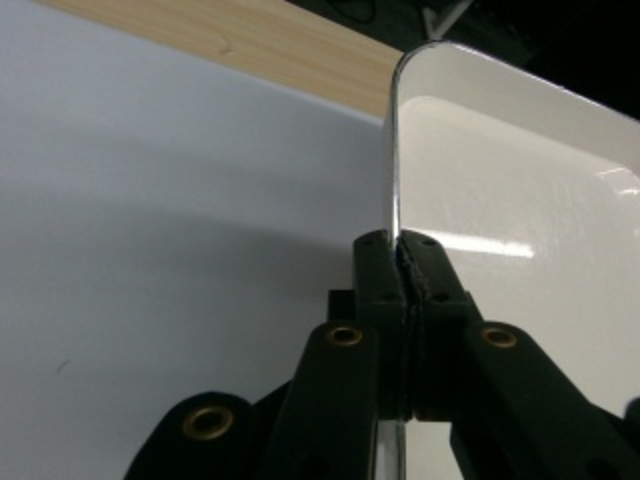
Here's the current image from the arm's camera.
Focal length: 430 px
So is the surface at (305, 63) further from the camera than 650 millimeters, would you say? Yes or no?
no
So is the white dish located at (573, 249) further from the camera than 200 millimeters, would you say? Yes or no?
no
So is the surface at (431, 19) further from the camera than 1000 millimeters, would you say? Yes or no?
yes
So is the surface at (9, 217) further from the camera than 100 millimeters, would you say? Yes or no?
yes
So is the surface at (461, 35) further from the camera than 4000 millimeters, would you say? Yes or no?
no
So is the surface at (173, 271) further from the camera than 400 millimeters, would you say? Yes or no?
no
